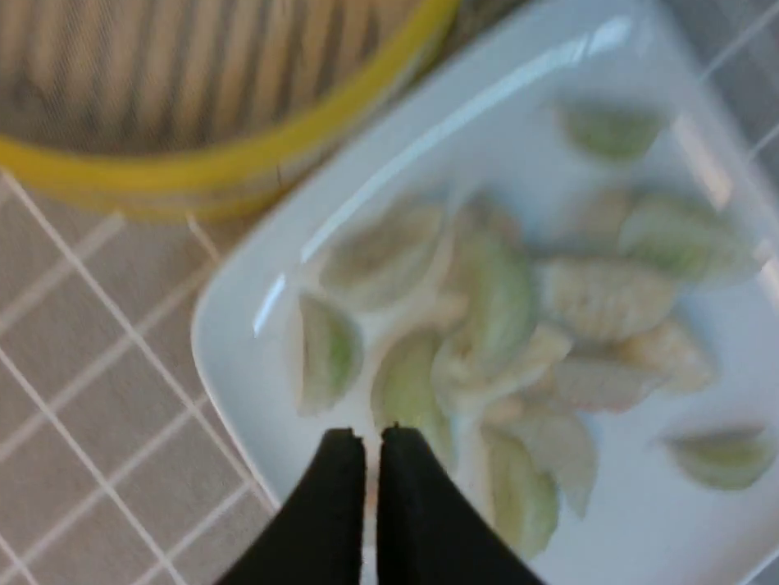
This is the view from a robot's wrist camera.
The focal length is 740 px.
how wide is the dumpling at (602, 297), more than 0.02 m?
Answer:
yes
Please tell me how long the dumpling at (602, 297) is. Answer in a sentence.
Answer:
My estimate is 0.052 m.
